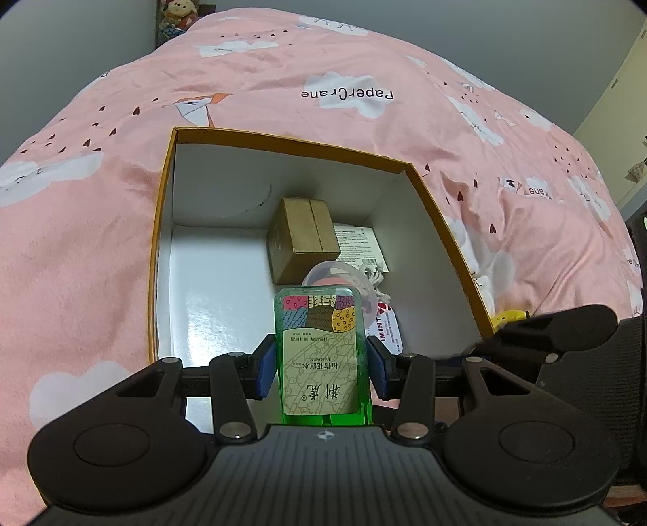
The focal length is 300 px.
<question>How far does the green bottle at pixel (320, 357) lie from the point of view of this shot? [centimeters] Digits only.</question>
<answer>13.8</answer>
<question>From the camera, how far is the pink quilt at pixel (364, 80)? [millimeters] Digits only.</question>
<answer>490</answer>
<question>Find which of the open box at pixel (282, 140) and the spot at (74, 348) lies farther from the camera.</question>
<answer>open box at pixel (282, 140)</answer>
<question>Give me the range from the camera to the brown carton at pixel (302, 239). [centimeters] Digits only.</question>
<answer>24.6</answer>
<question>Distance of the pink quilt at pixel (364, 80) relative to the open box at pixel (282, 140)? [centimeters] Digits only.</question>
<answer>39.0</answer>
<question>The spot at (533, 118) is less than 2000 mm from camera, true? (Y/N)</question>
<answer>Y</answer>
